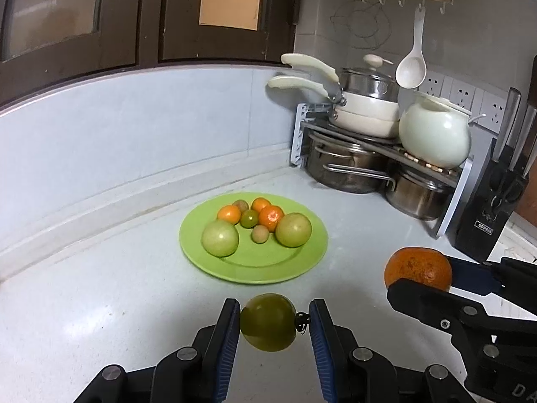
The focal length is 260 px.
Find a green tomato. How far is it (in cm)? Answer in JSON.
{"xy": [268, 321], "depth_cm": 11.1}
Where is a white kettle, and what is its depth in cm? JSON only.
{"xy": [433, 131], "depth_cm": 36.8}
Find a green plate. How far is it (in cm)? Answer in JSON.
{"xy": [307, 257], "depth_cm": 35.4}
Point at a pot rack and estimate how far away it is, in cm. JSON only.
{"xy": [382, 153], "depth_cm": 45.9}
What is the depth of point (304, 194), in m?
0.536
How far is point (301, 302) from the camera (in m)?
0.308
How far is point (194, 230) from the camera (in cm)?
37.8
